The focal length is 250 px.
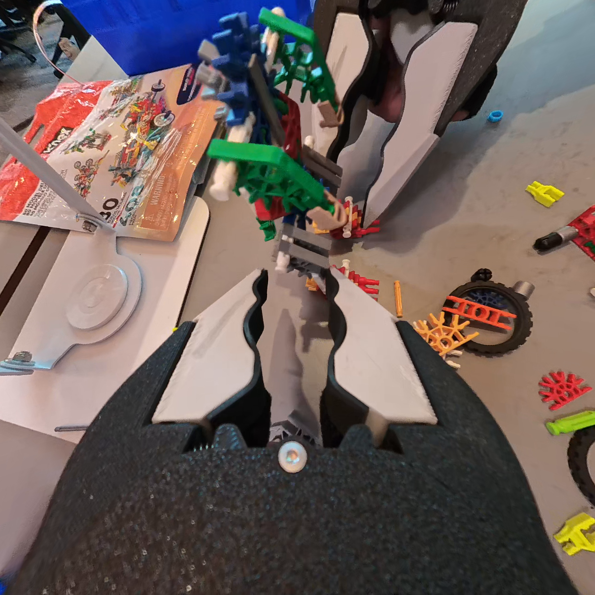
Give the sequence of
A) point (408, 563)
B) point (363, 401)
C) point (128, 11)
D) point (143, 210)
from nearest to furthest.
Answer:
point (408, 563) < point (363, 401) < point (143, 210) < point (128, 11)

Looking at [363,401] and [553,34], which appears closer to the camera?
[363,401]

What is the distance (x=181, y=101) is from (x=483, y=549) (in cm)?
39.9

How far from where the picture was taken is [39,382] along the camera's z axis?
21.4cm

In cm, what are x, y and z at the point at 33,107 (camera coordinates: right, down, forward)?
(-215.8, -155.6, 204.4)

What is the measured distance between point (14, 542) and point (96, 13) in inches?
20.52

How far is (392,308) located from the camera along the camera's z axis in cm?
17.2

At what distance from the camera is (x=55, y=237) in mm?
281

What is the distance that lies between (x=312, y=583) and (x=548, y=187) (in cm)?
24.2

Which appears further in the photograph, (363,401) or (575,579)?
(575,579)

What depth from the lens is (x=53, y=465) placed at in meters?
0.19

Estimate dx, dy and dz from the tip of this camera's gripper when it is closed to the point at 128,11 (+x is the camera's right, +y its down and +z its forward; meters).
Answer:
(-0.195, -0.313, 0.135)

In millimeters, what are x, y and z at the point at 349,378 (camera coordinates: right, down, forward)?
(15, 23, 72)

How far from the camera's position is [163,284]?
0.22 metres

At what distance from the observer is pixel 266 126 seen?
0.09 metres

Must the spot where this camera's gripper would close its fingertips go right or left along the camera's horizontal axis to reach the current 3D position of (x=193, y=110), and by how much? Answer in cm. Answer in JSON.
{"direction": "left", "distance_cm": 11.0}

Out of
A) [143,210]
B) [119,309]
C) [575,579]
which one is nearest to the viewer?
[575,579]

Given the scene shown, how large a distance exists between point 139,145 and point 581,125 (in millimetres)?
412

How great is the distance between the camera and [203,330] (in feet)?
0.29

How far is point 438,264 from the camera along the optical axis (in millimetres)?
175

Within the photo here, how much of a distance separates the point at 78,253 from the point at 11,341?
0.10 metres

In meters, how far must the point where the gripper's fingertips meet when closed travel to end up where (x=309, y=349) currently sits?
0.06

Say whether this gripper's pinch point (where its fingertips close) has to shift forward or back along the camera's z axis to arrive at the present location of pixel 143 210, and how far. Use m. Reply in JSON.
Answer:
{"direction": "forward", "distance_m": 0.091}

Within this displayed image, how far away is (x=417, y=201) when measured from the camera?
0.19 meters

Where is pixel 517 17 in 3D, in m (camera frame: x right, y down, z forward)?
(0.090, -0.115, 0.102)

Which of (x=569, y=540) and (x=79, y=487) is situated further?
(x=569, y=540)
